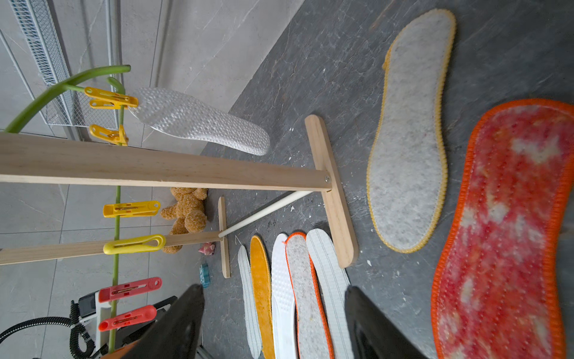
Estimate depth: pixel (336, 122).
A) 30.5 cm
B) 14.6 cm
A
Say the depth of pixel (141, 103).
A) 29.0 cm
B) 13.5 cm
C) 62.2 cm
A
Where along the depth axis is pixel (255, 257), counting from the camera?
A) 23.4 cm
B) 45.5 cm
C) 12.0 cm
B
